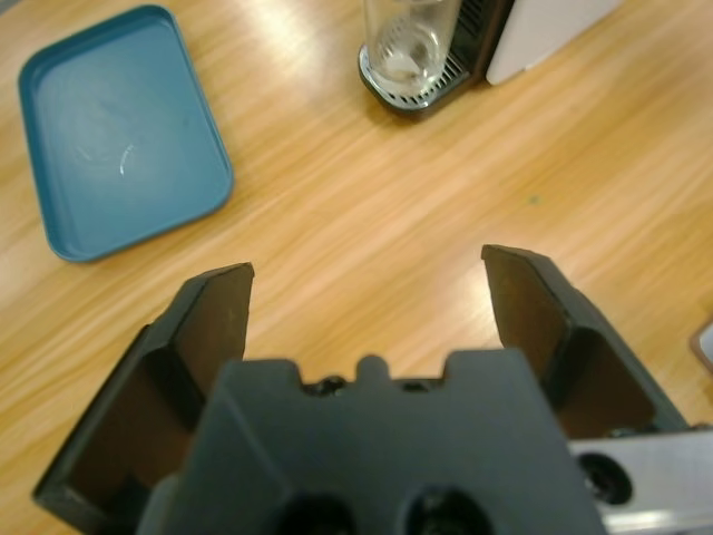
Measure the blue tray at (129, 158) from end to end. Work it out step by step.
Actual span ~ 16.8 cm
Edge pixels: (32, 165), (203, 99)
Span in the image = sqrt((203 - 32)**2 + (165 - 99)**2) = 183 px
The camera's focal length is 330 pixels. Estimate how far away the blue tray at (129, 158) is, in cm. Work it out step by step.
Depth = focal length * actual span / span in the image = 330 * 16.8 / 183 = 30.3 cm
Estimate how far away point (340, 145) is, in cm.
30.3
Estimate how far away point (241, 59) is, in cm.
32.0
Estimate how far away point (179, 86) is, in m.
0.314
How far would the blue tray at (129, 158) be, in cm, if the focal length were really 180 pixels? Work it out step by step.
Depth = focal length * actual span / span in the image = 180 * 16.8 / 183 = 16.5 cm
